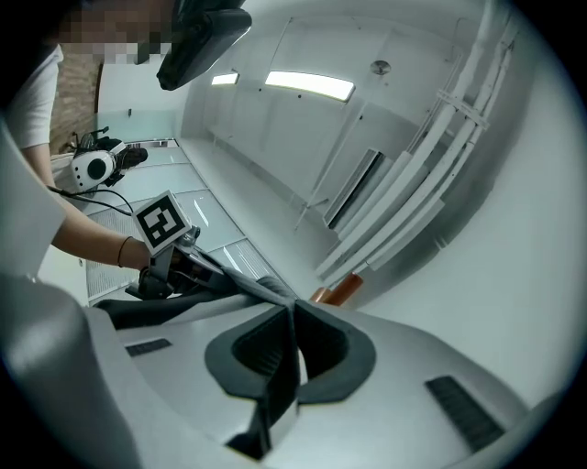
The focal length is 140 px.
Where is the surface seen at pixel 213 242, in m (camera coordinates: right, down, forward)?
(-0.764, 0.071, 1.177)

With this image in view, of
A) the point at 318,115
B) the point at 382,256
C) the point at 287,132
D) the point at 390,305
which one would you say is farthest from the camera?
the point at 287,132

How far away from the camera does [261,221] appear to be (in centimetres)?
166.5

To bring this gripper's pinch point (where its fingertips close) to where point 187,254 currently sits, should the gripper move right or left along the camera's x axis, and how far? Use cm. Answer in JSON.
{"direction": "left", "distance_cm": 14.6}

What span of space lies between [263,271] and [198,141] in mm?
3314

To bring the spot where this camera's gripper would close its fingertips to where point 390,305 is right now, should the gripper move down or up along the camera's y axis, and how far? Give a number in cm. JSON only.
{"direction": "down", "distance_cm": 44.9}

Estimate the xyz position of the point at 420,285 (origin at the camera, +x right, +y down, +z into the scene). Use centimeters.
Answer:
(77.7, 31.6, 65.8)

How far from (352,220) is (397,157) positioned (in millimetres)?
829

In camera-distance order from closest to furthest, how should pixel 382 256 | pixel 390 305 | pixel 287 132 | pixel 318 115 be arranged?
pixel 390 305, pixel 382 256, pixel 318 115, pixel 287 132

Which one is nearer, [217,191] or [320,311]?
[320,311]

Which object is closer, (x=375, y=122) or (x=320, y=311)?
(x=320, y=311)

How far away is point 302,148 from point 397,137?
116.5cm

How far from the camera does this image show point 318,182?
1.738 m

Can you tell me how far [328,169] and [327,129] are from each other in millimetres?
618

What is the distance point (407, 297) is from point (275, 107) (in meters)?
2.734

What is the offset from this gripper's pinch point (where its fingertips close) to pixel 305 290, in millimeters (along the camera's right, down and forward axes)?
(110, 503, 1201)

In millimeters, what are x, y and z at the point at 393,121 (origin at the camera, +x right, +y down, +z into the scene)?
(964, -1123, 967)

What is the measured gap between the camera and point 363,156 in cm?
101.6

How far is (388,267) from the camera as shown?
1.260 m

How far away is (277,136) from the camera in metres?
1.837

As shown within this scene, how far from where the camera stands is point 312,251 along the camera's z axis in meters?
1.685

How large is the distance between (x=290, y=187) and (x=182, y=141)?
2.663 metres

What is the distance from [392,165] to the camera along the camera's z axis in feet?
2.828

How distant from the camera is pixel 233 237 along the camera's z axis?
132.6 cm

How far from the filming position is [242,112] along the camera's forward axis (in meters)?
2.009

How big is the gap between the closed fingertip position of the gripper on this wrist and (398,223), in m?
1.069
